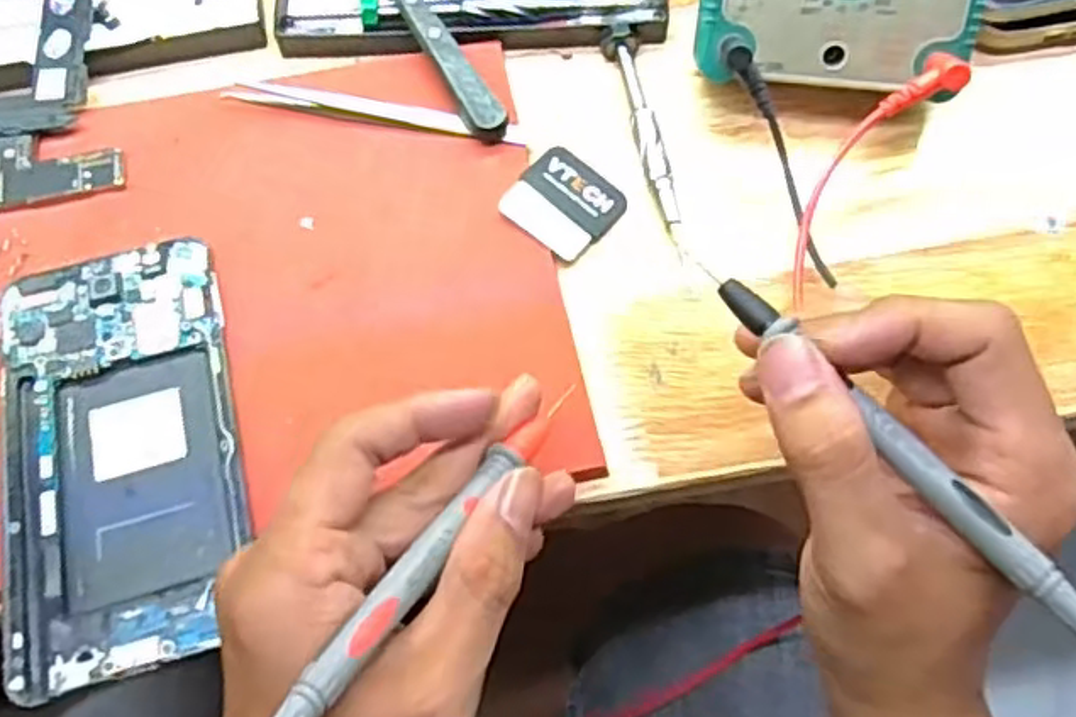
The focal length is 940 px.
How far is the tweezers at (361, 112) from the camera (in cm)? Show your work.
Opposite edges: (223, 91), (471, 131)
Actual span across the line of sight ≈ 10.5 cm
Span in the image = √((471 - 223)² + (131 - 91)²) = 251 px
Distance = focal length × actual span / span in the image = 940 × 10.5 / 251 = 39.3 cm
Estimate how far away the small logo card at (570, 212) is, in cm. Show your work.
Opposite edges: (522, 172), (604, 237)
Actual span across the line of sight ≈ 4.1 cm
Span in the image = √((604 - 522)² + (237 - 172)²) = 105 px
Distance = focal length × actual span / span in the image = 940 × 4.1 / 105 = 36.7 cm
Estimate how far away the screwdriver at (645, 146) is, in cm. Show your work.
Opposite edges: (615, 31), (686, 261)
Actual span across the line of sight ≈ 10.0 cm
Span in the image = √((686 - 615)² + (261 - 31)²) = 241 px
Distance = focal length × actual span / span in the image = 940 × 10.0 / 241 = 39.0 cm
